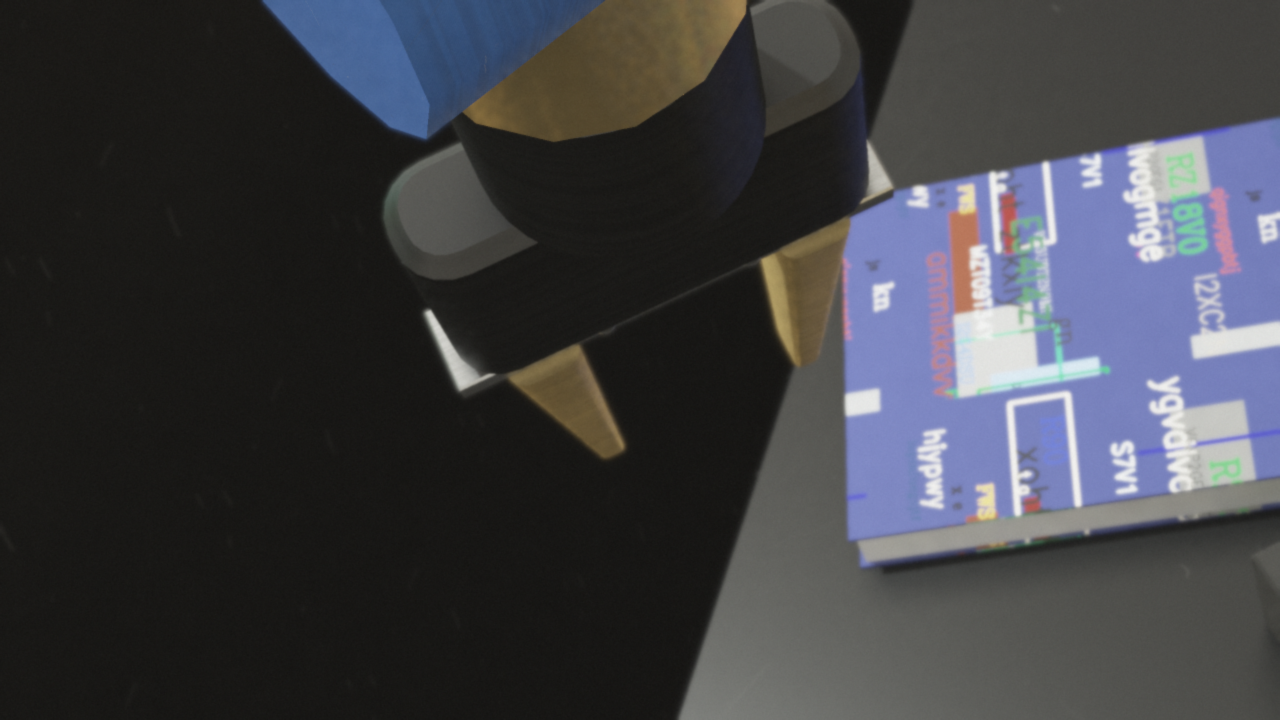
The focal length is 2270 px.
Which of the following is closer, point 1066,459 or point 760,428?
point 1066,459

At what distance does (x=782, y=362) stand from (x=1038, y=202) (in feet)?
3.103

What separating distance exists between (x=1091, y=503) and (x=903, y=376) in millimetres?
86

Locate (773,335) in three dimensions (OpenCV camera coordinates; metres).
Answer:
(0.101, -0.019, 1.720)

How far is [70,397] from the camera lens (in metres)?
0.993

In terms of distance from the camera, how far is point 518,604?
1374mm

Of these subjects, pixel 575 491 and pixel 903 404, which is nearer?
pixel 903 404

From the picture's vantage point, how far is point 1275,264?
0.746 meters

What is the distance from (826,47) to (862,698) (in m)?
0.334

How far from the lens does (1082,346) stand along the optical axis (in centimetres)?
75.1

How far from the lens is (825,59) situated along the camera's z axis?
0.425 metres

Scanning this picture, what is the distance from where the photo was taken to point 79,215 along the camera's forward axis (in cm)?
99.3

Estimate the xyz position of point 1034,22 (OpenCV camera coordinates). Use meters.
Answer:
(0.152, -0.130, 0.876)

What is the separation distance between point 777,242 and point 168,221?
0.628m

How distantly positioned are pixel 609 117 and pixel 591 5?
0.051 meters

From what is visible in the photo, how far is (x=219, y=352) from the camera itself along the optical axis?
109.0cm

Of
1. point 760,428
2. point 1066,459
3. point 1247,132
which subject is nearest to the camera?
point 1066,459

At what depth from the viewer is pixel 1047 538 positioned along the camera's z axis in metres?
0.728

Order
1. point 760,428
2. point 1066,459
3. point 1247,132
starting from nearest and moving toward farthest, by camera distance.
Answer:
point 1066,459 → point 1247,132 → point 760,428

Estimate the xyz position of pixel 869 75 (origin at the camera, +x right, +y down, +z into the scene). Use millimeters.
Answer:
(190, -236, 1882)

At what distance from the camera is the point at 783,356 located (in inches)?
68.53

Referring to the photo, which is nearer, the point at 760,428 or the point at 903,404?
the point at 903,404

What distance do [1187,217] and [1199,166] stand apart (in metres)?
0.023
